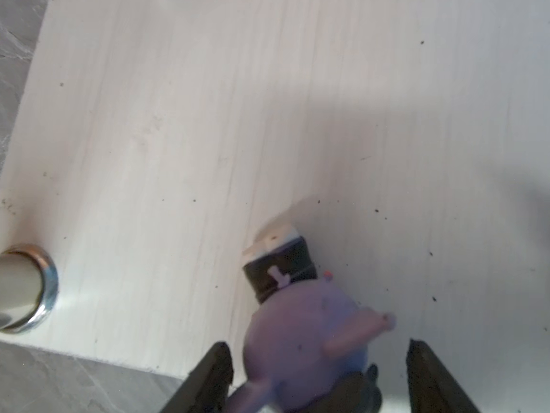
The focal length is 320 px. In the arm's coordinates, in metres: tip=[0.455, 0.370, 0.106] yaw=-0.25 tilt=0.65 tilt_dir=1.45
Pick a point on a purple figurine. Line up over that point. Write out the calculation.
Purple figurine: at (311, 332)
Where the gripper would land: (314, 358)
Offset right in the picture: about 0.001 m
Offset up in the picture: about 0.009 m
Picture right, in the arm's axes = (cos(yaw), sin(yaw)) = (cos(-0.25), sin(-0.25)) = (0.969, -0.247)
Picture up, in the arm's axes = (-sin(yaw), cos(yaw)) = (0.247, 0.969)
Move = offset right * picture right + offset up * picture up = 0.001 * (0.969, -0.247) + 0.009 * (0.247, 0.969) = (0.003, 0.008) m
Target = tip + move = (0.455, 0.370) + (0.003, 0.008) = (0.458, 0.378) m
Length of the move = sqrt(0.003^2 + 0.008^2) = 0.009 m
Lined up before the move (within 0.02 m)? 0.009 < 0.02, so yes
